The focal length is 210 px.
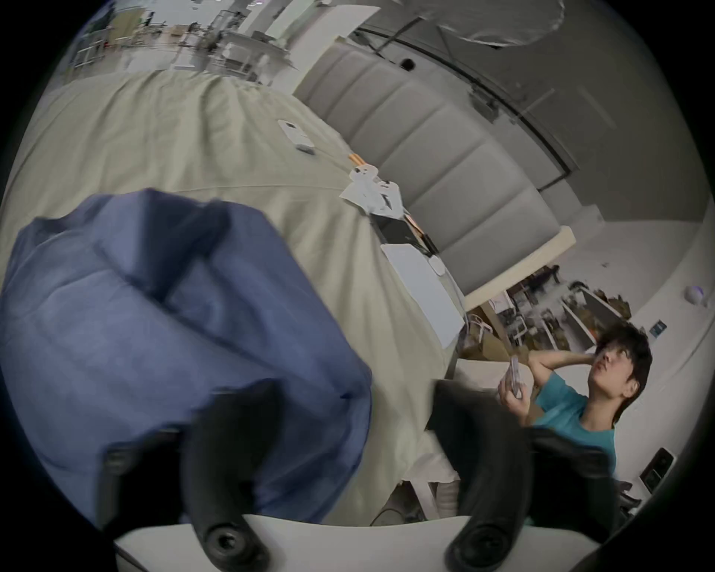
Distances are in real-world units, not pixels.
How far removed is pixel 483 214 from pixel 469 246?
3.79 inches

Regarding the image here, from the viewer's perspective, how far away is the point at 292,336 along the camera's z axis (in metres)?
0.137

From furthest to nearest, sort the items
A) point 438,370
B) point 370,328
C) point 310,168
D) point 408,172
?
point 408,172 → point 310,168 → point 438,370 → point 370,328

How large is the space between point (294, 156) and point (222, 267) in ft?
1.054

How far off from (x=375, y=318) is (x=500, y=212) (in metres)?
0.469

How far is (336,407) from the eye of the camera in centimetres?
12.9

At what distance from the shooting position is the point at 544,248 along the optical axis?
41.0 centimetres

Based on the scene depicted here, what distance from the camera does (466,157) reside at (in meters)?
0.449

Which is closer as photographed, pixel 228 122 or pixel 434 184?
pixel 228 122

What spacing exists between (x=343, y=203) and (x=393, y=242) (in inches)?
4.62

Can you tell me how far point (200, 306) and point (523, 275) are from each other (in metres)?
0.670

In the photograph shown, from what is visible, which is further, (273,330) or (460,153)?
(460,153)

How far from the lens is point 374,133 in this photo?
1.835 ft

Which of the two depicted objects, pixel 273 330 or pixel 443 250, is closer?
pixel 273 330

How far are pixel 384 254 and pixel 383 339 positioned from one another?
0.560ft

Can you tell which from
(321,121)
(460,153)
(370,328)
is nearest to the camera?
(370,328)

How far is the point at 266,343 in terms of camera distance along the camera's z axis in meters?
0.131

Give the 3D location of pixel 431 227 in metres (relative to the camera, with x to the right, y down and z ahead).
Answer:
(0.212, -0.170, 0.572)

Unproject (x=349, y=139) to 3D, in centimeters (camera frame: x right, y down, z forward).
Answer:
(-2.8, -50.4, 61.3)

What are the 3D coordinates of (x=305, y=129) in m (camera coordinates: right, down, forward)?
(-0.153, -0.456, 0.493)

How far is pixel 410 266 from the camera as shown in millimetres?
382

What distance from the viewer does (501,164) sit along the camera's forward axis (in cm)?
40.6

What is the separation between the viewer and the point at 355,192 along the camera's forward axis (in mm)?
411
